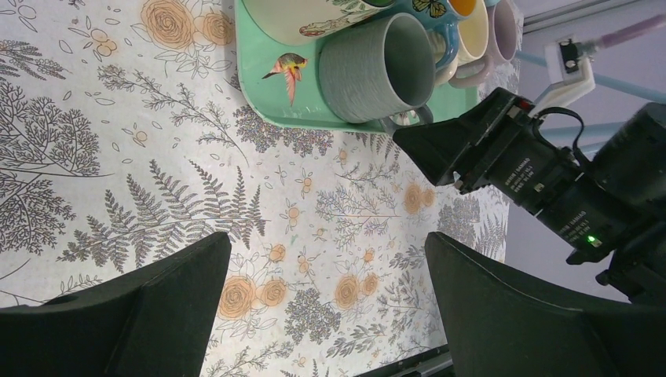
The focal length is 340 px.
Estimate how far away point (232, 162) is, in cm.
30.3
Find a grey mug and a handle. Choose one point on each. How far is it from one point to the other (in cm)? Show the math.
Grey mug: at (375, 59), depth ≈ 29.9 cm
Handle: at (468, 82), depth ≈ 49.9 cm
Difference in the image plane ≈ 16.9 cm
Depth difference = 49.9 − 29.9 = 20.0 cm
Distance = √(difference in the image plane² + depth difference²) = √(16.9² + 20.0²) = 26.2 cm
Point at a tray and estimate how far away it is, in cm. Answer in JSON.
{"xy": [309, 114], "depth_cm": 35.6}
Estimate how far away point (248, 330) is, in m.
0.320
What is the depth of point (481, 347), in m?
0.095
